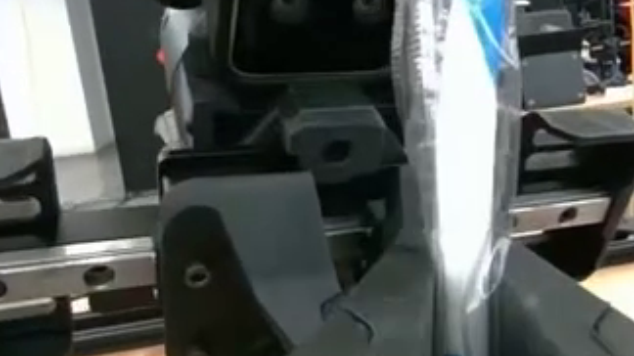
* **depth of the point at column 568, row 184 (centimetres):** 17.7
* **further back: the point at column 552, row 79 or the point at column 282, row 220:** point at column 552, row 79
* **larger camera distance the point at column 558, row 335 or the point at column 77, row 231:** point at column 77, row 231
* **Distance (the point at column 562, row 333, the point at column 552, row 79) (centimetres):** 226.0
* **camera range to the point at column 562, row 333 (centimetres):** 6.6
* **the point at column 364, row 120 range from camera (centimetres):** 15.1
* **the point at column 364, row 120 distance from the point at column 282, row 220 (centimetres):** 3.7
